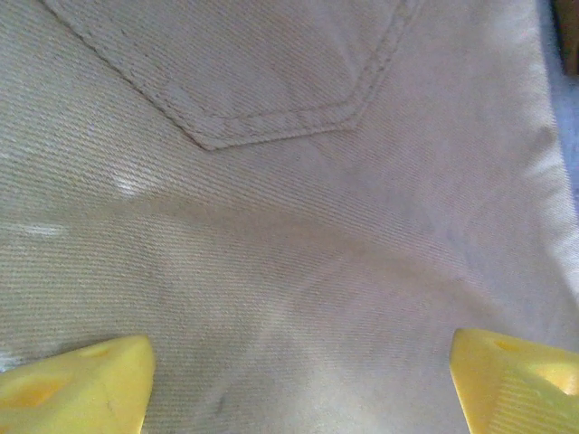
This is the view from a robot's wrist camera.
If I'm looking through this camera, how far away is point column 506, row 296 (inches)? No need to be exact.
Answer:
9
i need the depth for point column 340, row 298
I need it in inches. No need to be exact.
Answer:
6
Of point column 300, row 403 and point column 412, row 184, which is a longer way from the camera?
Answer:
point column 412, row 184
How far does the camera sit from point column 64, row 186 (inches)? No need to be exact.
Answer:
3
Is the distance from the camera to point column 392, row 375 greater than the distance to point column 371, row 226?
Answer:
yep
I'm wondering how far point column 300, row 403 is from point column 506, row 296. I need it in inches. No need to be exact.
Answer:
7
